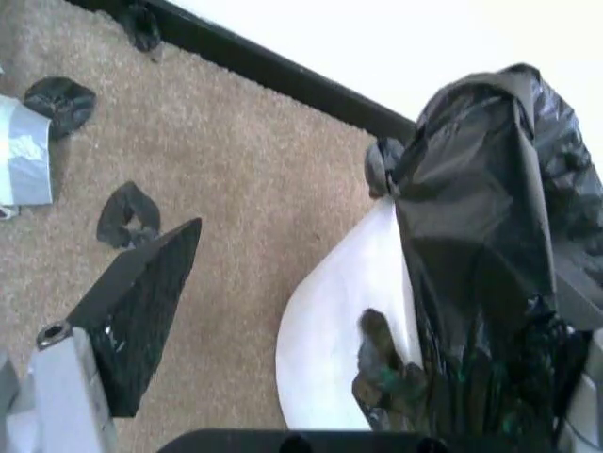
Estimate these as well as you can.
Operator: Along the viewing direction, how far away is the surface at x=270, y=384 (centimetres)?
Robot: About 38.3 centimetres.
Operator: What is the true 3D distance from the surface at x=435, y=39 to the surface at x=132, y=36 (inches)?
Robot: About 16.6 inches.
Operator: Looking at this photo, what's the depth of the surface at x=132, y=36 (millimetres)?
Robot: About 411 millimetres.
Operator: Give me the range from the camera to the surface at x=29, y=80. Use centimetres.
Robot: About 35.0 centimetres.
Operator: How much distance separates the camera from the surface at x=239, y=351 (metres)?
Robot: About 0.376 metres.
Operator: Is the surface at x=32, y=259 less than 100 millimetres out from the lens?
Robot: No.
